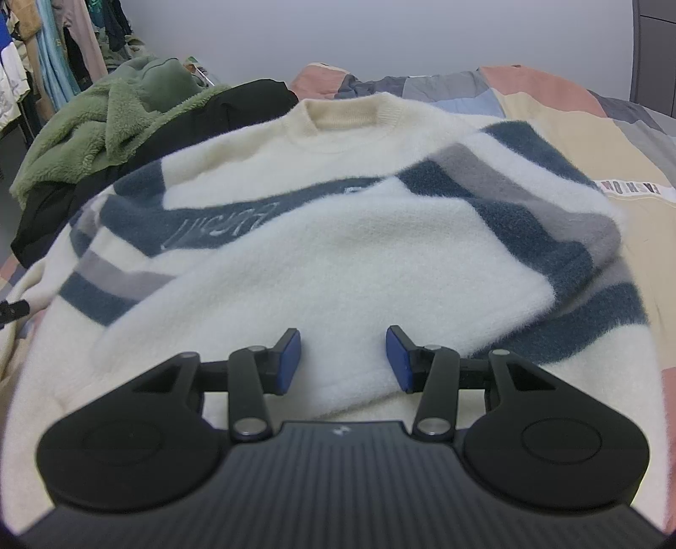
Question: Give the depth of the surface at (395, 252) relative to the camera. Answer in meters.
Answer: Estimated at 0.186m.

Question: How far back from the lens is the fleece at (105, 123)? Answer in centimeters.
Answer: Roughly 47.8cm from the viewpoint.

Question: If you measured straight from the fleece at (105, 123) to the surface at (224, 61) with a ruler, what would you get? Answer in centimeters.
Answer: That's roughly 142.1cm.

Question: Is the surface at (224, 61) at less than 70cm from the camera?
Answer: no

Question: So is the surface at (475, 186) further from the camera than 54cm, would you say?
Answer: no

